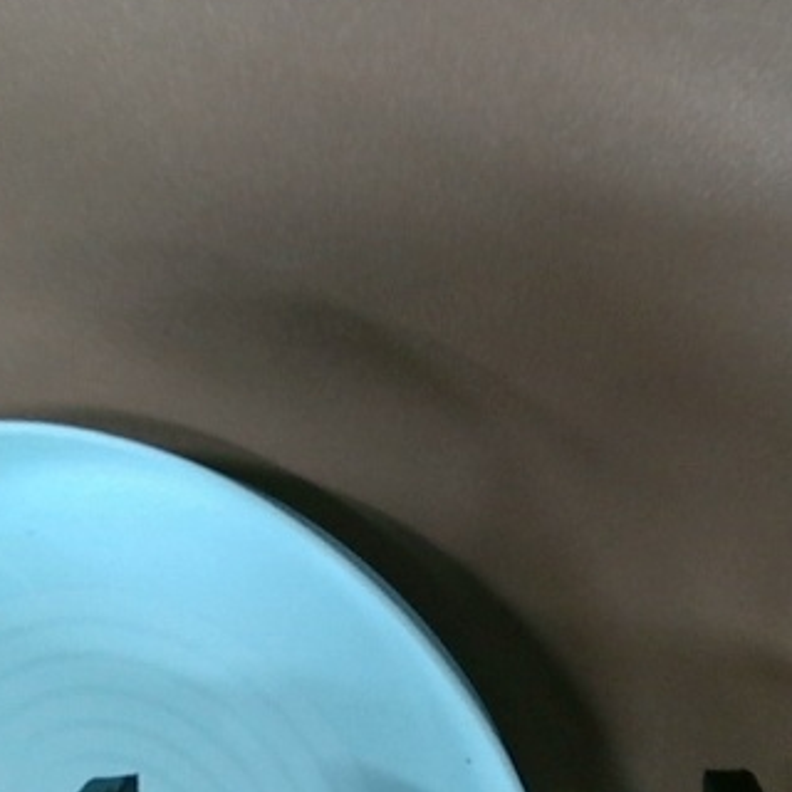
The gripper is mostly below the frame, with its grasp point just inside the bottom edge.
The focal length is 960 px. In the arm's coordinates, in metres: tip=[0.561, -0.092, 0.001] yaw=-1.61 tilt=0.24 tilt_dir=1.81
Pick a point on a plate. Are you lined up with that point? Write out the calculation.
Plate: at (112, 689)
Where the gripper would land: (429, 778)
Gap right in the picture ~ -0.062 m
Gap up in the picture ~ 0.011 m
Picture right, in the arm's axes = (cos(yaw), sin(yaw)) = (cos(-1.61), sin(-1.61)) = (-0.039, -0.999)
Picture up, in the arm's axes = (-sin(yaw), cos(yaw)) = (0.999, -0.039)
Move = gap right * picture right + gap up * picture up = -0.062 * (-0.039, -0.999) + 0.011 * (0.999, -0.039) = (0.013, 0.062) m
Goal = tip + move = (0.561, -0.092) + (0.013, 0.062) = (0.574, -0.030) m
Length of the move = sqrt(0.013**2 + 0.062**2) = 0.063 m
Lined up (within 0.02 m)? 0.063 >= 0.02, so no
